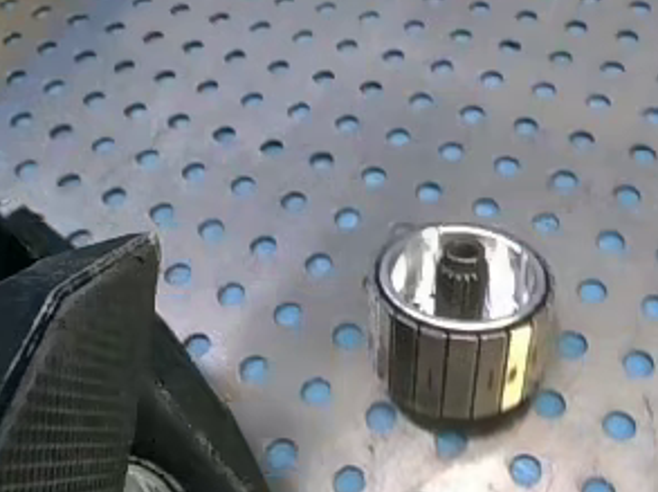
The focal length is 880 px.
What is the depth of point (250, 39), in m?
0.28
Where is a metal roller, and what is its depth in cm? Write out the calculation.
Location: (463, 326)
Edges: (373, 323), (551, 323)
Size in pixels = 551 - 373 = 178 px
Actual size ≈ 3.4 cm
Depth = focal length × actual size / size in pixels = 880 × 3.4 / 178 = 16.8 cm
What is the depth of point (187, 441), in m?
0.15
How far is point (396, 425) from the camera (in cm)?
18.3
